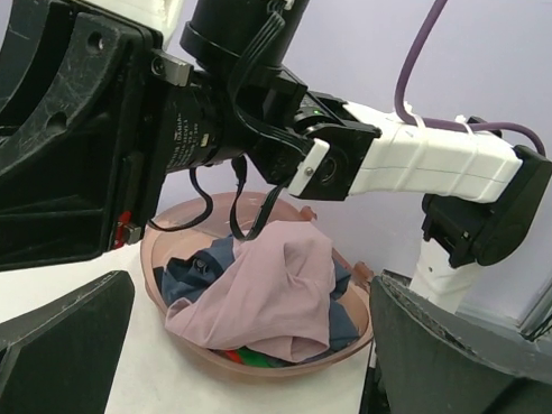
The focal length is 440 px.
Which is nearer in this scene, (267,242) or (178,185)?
(267,242)

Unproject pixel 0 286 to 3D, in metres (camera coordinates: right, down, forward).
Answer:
(-0.492, 0.142, 0.760)

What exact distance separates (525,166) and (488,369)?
0.385 metres

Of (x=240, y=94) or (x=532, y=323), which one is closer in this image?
(x=240, y=94)

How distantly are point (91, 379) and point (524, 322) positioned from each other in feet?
3.151

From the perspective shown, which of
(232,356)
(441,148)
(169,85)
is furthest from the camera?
(232,356)

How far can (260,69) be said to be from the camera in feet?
0.813

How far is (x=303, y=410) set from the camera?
660 millimetres

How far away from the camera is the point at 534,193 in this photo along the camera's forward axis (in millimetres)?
415

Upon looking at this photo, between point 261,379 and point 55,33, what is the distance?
2.049 ft

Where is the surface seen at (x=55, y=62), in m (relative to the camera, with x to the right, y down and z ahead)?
(-0.089, -0.058, 0.178)

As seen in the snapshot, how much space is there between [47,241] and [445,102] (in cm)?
70.1

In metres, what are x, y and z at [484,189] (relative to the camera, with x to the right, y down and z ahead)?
(0.190, -0.016, 0.408)

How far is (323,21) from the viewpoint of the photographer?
0.735 m

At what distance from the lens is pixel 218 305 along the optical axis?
595 mm

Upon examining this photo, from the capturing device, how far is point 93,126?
17.3 cm

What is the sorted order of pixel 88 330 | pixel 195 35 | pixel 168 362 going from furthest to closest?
pixel 168 362, pixel 195 35, pixel 88 330

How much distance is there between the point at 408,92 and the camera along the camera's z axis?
753 mm

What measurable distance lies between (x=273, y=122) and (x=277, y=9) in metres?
0.072

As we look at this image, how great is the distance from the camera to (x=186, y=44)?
0.245 meters

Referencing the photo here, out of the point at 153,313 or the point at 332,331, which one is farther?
the point at 153,313

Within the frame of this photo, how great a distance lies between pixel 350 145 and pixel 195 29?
0.123 meters

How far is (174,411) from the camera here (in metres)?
0.624
